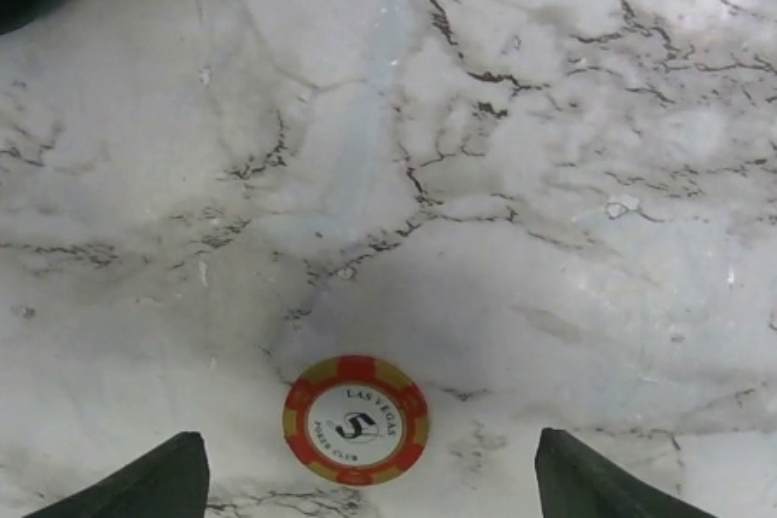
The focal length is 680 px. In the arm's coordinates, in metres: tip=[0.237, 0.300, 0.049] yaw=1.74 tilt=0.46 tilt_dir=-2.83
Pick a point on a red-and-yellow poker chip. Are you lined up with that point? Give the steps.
Red-and-yellow poker chip: pixel (353, 413)
Spot straight below the gripper: (385, 379)
Error right in the picture ≈ -0.009 m
Error up in the picture ≈ -0.011 m
Picture right, in the arm's axes = (cos(yaw), sin(yaw)) = (cos(1.74), sin(1.74)) = (-0.168, 0.986)
Picture up, in the arm's axes = (-sin(yaw), cos(yaw)) = (-0.986, -0.168)
Move = error right × picture right + error up × picture up = -0.009 × (-0.168, 0.986) + (-0.011) × (-0.986, -0.168) = (0.012, -0.007) m
Goal = tip + move = (0.237, 0.300) + (0.012, -0.007) = (0.249, 0.293) m
Distance to move = √(0.012² + (-0.007)²) = 0.014 m
Lined up (within 0.02 m)? 0.014 < 0.02, so yes
